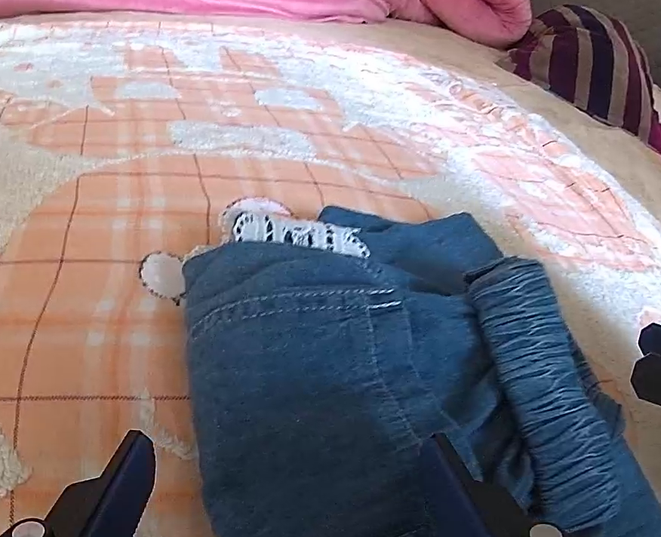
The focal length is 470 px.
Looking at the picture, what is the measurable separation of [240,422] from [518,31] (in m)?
1.393

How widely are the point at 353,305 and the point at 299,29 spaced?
683 mm

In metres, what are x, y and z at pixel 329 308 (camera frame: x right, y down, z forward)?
(0.000, 0.014, 0.160)

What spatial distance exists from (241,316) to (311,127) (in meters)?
0.254

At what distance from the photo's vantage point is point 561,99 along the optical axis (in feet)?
3.013

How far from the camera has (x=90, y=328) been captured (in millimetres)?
177

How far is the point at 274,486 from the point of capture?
12.6 cm

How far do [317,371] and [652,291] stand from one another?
34.2 cm

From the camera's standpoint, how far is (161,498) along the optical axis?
0.134m

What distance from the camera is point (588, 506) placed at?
0.408 ft

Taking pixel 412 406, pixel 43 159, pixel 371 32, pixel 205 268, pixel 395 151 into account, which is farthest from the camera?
pixel 371 32

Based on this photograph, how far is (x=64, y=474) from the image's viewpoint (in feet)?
0.416

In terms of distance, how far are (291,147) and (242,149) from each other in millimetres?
39

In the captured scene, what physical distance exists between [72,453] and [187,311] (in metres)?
0.072

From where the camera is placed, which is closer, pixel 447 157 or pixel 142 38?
pixel 447 157

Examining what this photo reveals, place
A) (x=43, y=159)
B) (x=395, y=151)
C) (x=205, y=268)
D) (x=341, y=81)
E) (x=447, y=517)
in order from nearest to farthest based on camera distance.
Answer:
(x=447, y=517) → (x=205, y=268) → (x=43, y=159) → (x=395, y=151) → (x=341, y=81)

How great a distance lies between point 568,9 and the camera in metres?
1.067

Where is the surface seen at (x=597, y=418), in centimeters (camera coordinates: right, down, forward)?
(9.7, 5.0, 13.9)

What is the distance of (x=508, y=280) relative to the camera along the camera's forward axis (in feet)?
0.558

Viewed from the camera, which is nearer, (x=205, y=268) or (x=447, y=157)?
(x=205, y=268)

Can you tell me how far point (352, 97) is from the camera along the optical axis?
1.498ft

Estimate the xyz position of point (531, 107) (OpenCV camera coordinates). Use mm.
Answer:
(354, -288, 725)

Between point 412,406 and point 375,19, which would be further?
point 375,19
